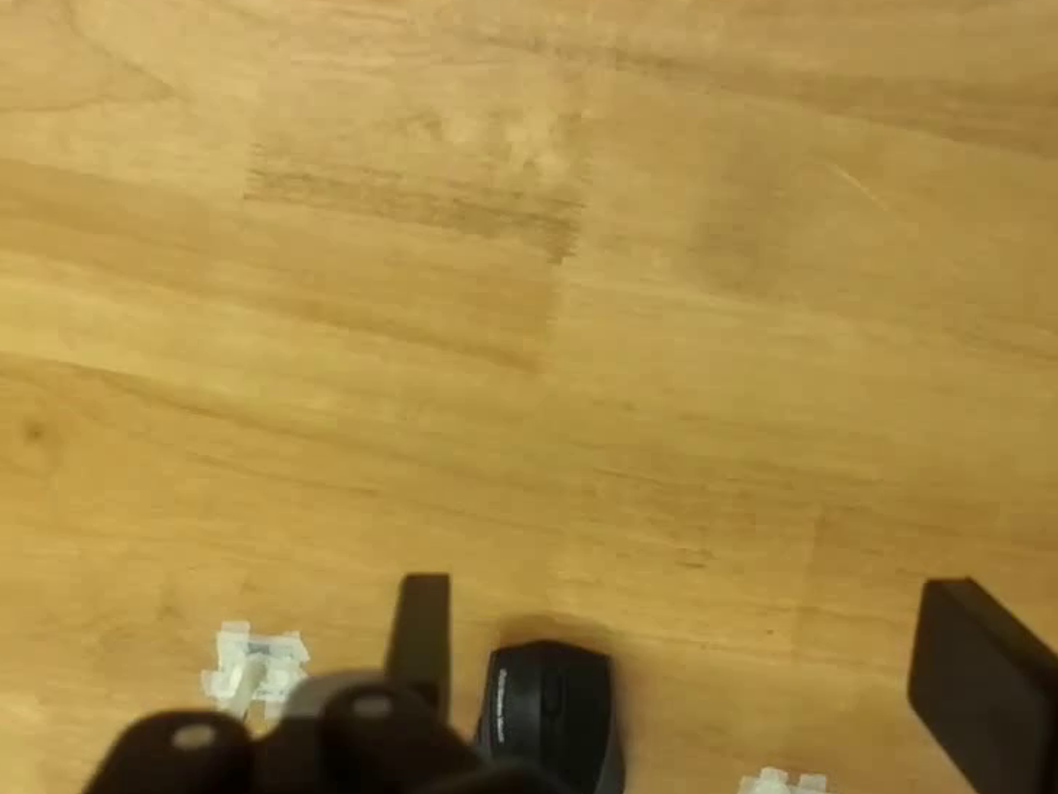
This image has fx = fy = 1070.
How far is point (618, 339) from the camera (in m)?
0.447
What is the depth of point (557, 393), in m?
0.453
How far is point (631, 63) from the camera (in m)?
0.419
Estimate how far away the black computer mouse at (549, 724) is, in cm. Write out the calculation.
Actual span ≈ 5.9 cm
Endpoints: (483, 712), (617, 738)
Span in pixels = √((617 − 483)² + (738 − 712)²) = 136 px
Distance = focal length × actual span / span in pixels = 1070 × 5.9 / 136 = 46.4 cm
